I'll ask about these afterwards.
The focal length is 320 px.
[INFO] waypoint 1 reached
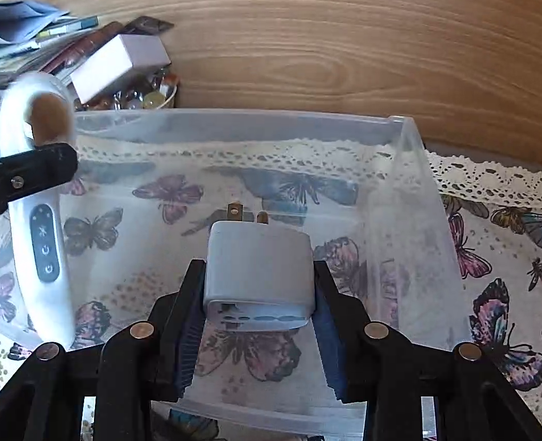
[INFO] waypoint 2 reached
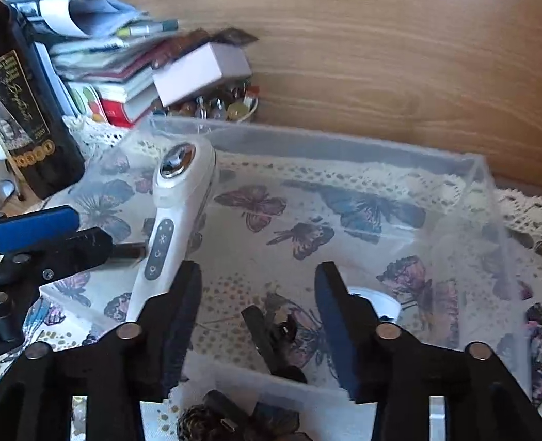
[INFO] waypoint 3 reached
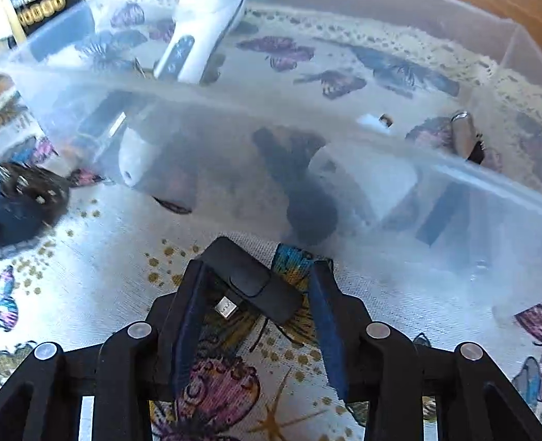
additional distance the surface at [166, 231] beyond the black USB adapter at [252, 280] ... 22 mm
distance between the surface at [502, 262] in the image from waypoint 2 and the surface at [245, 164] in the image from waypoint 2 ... 235 mm
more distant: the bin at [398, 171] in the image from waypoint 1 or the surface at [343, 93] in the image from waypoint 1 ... the surface at [343, 93] in the image from waypoint 1
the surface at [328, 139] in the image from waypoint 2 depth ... 203 mm
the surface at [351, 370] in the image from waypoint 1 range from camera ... 70 mm
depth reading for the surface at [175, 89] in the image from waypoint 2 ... 268 mm
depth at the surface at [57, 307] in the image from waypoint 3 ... 115 mm
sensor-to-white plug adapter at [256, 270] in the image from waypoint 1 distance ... 97 mm
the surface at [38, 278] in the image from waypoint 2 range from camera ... 99 mm
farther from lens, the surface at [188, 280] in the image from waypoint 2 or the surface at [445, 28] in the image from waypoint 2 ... the surface at [445, 28] in the image from waypoint 2
